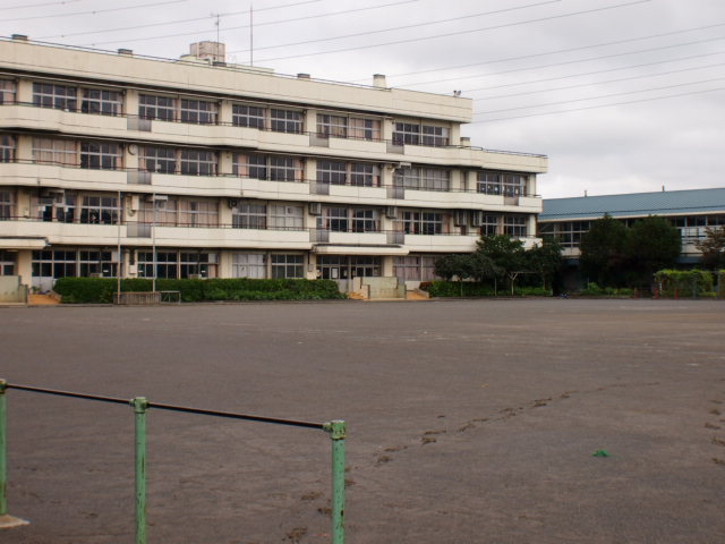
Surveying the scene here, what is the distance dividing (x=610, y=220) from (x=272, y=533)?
74.8 meters

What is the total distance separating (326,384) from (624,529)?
7987 mm

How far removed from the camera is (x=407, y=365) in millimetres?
16656

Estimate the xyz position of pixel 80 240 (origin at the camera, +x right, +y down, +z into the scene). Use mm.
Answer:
(-18080, -2001, 57562)

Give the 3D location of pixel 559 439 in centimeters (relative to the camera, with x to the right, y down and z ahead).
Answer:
(204, 173, 928)

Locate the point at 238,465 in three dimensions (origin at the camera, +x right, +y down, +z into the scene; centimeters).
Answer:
(-114, 178, 824)

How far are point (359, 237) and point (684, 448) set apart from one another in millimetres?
61167

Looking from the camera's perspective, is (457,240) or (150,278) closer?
(150,278)

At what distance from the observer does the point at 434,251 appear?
242ft

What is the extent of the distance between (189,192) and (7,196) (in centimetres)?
1179

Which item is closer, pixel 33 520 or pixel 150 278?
pixel 33 520

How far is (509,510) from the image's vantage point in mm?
6609

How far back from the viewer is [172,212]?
205 ft

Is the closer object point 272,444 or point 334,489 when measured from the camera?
point 334,489

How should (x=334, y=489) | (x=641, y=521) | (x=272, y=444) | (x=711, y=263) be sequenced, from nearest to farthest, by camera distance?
1. (x=334, y=489)
2. (x=641, y=521)
3. (x=272, y=444)
4. (x=711, y=263)

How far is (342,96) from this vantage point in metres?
69.2

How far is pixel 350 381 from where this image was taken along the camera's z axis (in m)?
14.2

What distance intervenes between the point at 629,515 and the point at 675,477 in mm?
1312

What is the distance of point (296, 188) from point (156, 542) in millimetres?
61154

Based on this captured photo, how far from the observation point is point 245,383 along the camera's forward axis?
548 inches

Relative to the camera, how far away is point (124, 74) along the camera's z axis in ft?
196

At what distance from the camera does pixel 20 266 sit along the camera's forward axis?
5612 cm

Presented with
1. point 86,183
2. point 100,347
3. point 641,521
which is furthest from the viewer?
point 86,183
